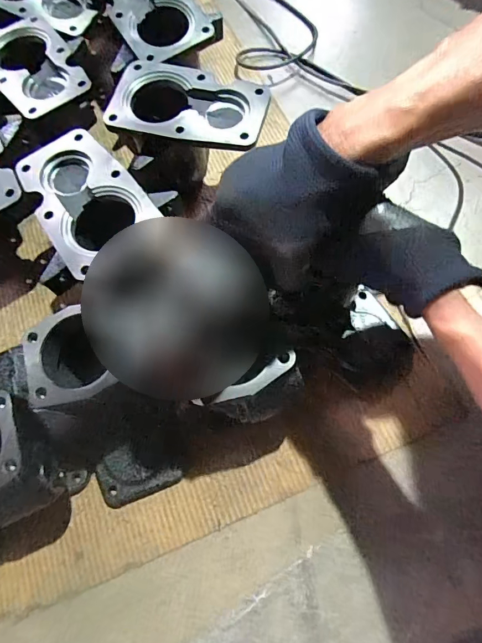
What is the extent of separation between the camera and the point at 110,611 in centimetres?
42.9

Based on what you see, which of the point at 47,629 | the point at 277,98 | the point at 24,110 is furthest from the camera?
the point at 277,98

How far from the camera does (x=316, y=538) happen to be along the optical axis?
44.6 centimetres

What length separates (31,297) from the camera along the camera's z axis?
544 millimetres

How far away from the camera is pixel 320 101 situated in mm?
623

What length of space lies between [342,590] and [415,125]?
0.427m

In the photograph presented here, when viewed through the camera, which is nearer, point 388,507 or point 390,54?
point 388,507

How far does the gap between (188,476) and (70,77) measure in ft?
1.685

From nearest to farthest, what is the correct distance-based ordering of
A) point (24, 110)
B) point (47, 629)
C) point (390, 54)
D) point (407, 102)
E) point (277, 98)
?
point (407, 102), point (47, 629), point (24, 110), point (277, 98), point (390, 54)

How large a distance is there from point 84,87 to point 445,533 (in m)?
0.655

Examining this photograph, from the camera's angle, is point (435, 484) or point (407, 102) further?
point (435, 484)

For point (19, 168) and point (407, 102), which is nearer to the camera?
point (407, 102)

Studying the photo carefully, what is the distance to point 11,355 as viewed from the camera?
49.9 cm

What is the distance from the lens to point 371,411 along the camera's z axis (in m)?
0.472

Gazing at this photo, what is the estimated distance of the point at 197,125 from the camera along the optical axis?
0.463m

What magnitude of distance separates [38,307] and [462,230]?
1.921 ft

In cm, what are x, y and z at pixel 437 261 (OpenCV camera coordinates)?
(12.9, -4.2, 27.2)

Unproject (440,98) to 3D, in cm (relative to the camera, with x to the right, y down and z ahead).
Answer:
(11.6, -13.3, 23.3)

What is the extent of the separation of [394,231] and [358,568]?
34.7 cm

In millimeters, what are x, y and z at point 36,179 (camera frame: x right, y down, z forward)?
(-233, -163, 447)

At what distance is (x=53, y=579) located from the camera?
17.25 inches

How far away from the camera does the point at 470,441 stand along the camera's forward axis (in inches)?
17.77

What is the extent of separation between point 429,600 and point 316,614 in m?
0.110
